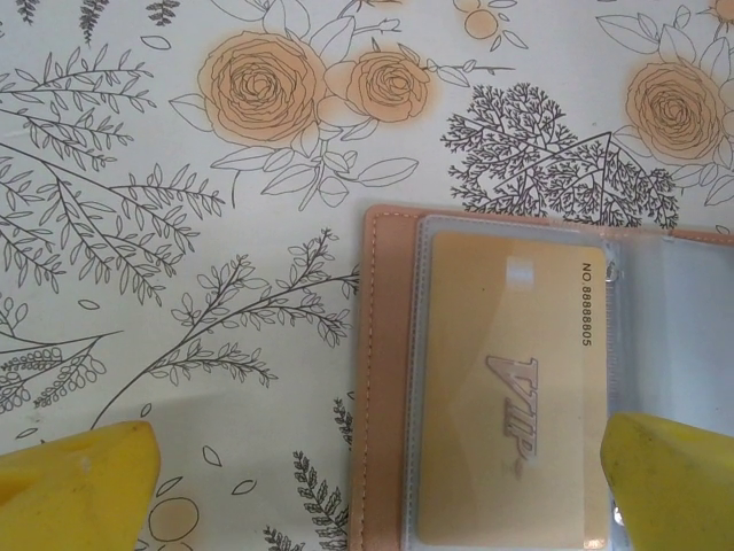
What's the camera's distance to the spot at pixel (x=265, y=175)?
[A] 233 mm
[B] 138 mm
B
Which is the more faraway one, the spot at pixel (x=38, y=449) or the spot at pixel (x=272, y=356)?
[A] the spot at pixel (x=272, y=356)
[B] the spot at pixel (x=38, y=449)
A
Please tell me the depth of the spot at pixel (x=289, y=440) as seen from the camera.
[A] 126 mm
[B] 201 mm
A
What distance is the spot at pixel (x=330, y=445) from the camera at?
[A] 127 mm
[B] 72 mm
A
